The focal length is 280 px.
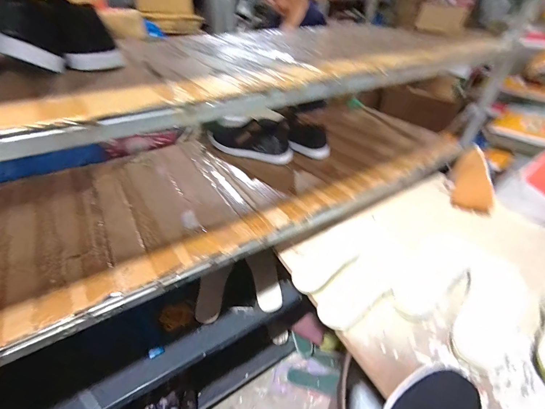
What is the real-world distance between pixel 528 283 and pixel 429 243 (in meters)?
0.183

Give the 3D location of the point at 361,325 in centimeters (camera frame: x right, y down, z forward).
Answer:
(15.8, 21.6, 49.9)

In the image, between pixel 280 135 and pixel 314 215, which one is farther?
pixel 280 135

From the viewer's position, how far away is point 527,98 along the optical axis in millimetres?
1233

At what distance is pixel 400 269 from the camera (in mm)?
577

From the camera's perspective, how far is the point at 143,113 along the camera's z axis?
0.310 m

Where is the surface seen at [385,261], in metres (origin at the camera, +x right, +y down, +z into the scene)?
(0.239, 0.121, 0.595)

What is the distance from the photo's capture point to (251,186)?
2.266 ft

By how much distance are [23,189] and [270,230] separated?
58.4 cm

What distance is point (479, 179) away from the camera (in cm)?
72.0

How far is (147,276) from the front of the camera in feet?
1.533

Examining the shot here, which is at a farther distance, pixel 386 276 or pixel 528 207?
pixel 528 207

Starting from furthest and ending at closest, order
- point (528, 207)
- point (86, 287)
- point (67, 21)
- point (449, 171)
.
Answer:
point (449, 171) > point (528, 207) > point (67, 21) > point (86, 287)

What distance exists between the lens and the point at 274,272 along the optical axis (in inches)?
31.22

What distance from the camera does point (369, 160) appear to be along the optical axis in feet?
2.629

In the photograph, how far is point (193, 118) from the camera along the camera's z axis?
1.133 feet

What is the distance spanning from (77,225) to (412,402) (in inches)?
25.98

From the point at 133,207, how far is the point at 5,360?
319 millimetres

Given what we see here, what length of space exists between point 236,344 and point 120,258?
515 mm

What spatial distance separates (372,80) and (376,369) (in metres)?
0.473

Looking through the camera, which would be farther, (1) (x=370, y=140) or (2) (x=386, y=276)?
(1) (x=370, y=140)

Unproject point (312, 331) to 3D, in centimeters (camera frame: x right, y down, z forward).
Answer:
(14.1, 44.7, 98.6)

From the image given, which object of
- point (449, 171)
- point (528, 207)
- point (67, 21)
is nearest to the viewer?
point (67, 21)
